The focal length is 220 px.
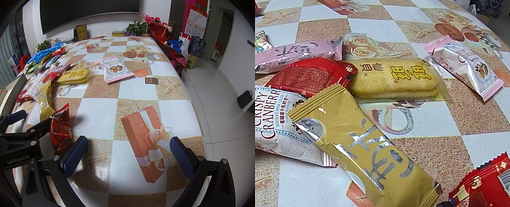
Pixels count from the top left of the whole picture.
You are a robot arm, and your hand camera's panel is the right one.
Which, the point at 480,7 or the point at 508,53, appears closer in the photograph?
the point at 508,53

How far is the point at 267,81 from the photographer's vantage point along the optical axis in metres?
0.167

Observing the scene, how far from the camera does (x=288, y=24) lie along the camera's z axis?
25.4cm

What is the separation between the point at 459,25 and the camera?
313 millimetres

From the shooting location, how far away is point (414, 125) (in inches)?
6.05

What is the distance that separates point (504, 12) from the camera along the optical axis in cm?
290.0

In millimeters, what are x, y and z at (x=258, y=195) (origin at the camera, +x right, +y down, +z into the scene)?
(-68, 50, 99)

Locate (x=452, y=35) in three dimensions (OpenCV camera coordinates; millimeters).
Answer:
(100, -97, 286)

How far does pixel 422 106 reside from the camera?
0.557ft

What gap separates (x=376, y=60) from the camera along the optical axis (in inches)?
7.14

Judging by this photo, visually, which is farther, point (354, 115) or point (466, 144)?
point (466, 144)

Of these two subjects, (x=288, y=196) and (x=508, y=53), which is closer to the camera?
(x=288, y=196)

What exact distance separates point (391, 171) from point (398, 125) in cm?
5.0

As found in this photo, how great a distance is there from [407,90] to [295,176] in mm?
101

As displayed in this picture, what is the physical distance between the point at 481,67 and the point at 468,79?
0.025 meters

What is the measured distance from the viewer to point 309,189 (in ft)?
0.354

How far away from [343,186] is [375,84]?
3.03 inches
